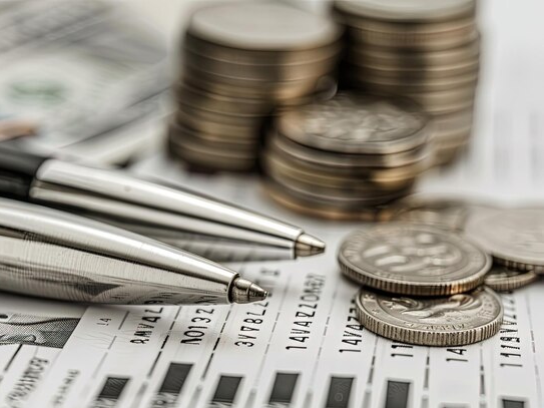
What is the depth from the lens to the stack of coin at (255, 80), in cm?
34.6
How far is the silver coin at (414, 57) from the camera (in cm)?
34.9
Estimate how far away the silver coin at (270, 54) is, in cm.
34.1
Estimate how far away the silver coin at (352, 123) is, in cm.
33.6
